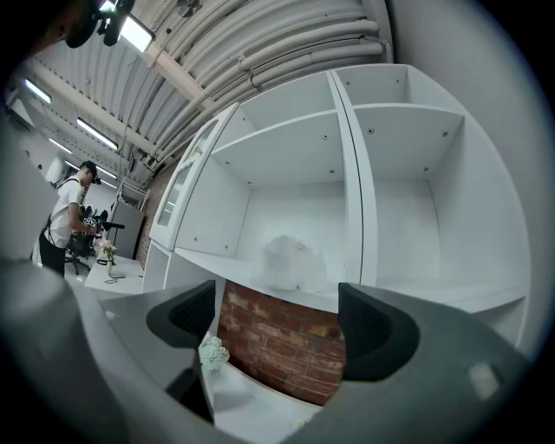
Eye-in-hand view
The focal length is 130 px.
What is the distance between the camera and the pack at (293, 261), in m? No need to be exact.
0.14 m
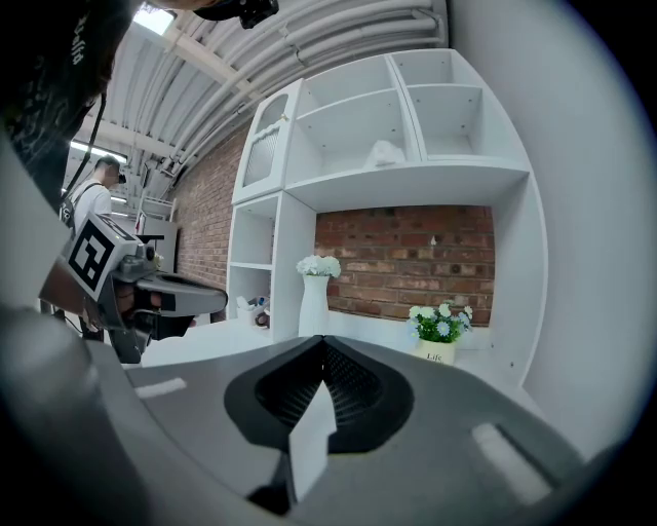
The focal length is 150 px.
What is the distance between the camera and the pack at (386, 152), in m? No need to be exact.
0.31 m
